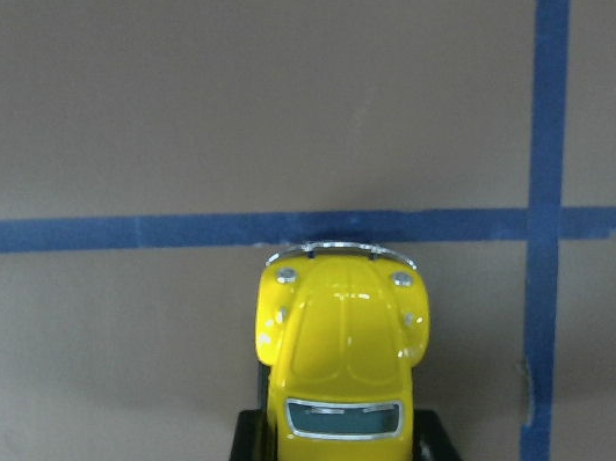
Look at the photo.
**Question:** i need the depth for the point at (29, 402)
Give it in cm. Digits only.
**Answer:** 16.5

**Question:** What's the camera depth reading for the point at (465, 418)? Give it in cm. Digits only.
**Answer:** 17.1

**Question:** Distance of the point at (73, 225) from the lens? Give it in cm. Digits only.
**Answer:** 16.0

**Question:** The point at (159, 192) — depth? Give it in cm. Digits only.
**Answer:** 16.1

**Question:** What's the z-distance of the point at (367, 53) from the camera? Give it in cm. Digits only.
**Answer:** 15.9

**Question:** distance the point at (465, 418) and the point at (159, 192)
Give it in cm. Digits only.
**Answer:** 11.9

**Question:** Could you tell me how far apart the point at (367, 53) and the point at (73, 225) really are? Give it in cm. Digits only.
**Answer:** 10.1

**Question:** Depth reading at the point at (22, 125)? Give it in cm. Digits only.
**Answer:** 15.7

